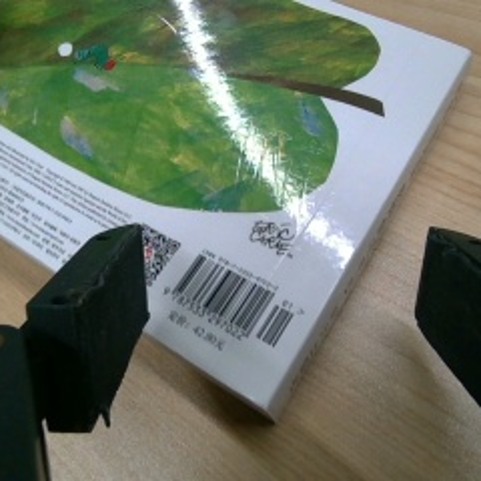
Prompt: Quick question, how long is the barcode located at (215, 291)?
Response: Approximately 2.0 centimeters.

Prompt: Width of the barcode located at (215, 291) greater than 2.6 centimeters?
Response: No.

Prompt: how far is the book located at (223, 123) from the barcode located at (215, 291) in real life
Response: Approximately 5.4 centimeters.

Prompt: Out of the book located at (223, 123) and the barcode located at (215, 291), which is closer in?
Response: The barcode.

